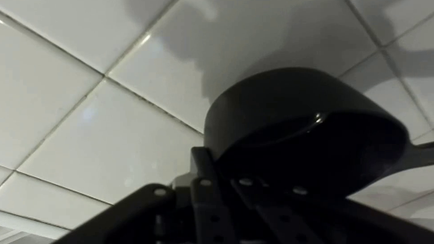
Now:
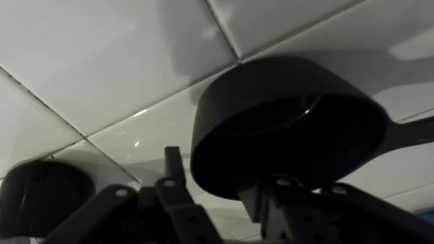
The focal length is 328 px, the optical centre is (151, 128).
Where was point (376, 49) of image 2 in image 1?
out of view
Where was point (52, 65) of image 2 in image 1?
[203, 95]
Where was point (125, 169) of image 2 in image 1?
hidden
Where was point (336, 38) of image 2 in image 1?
out of view
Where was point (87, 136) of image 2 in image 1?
hidden
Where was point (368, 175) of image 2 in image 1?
out of view
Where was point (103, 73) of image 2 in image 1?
hidden
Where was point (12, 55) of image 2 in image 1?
[169, 95]
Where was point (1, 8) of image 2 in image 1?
[163, 60]
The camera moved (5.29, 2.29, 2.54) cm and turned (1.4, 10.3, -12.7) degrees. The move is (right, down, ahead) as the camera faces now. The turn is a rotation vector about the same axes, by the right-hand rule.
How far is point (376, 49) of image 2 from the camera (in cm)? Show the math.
Match in image 1: out of view, so can't triangulate
Estimated depth ≈ 18.3 cm
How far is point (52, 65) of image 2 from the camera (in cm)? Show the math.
Match in image 1: (203, 95)
Lens distortion: small
Corrected for the turn = (203, 95) rotated by (-1.4, -10.3, 12.7) degrees = (149, 109)
Disparity in x = 149 - 52 = 97 px
Pixels from centre = 149 - 151 = -2 px
Depth = (focal length × move right - pixels from centre × move ahead) / disparity = (328 × 5.29 - (-2) × 2.54) / 97 = (1735.12 - (-5.08)) / 97 = 1740.2 / 97 = 17.9 cm
